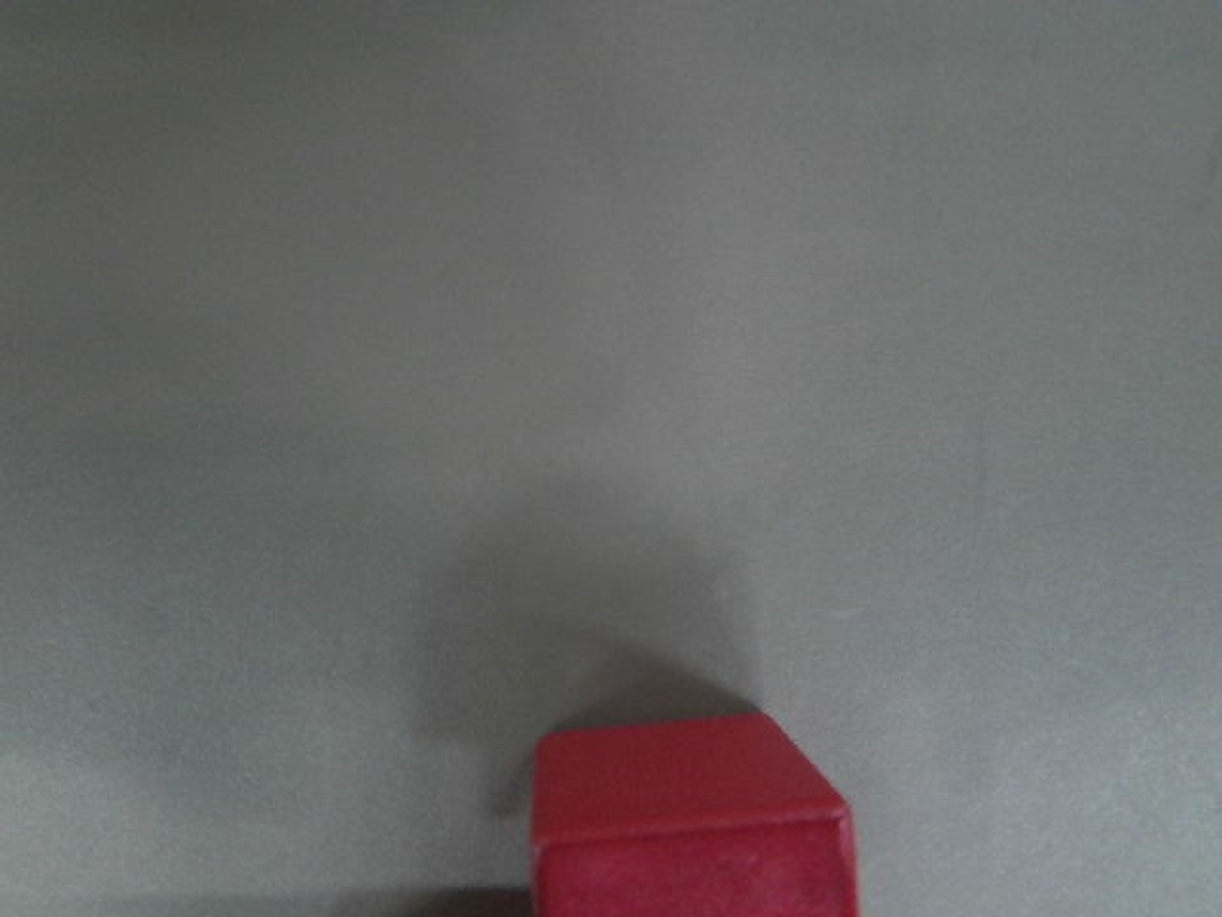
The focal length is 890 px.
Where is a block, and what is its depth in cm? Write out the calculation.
Location: (690, 816)
Opposite edges: (533, 815), (850, 815)
Size in the image = 850 - 533 = 317 px
Physical size: about 4.9 cm
Depth = focal length * physical size / size in the image = 890 * 4.9 / 317 = 13.8 cm
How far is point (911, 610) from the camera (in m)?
0.190
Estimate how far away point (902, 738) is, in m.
0.190
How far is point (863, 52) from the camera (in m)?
0.188
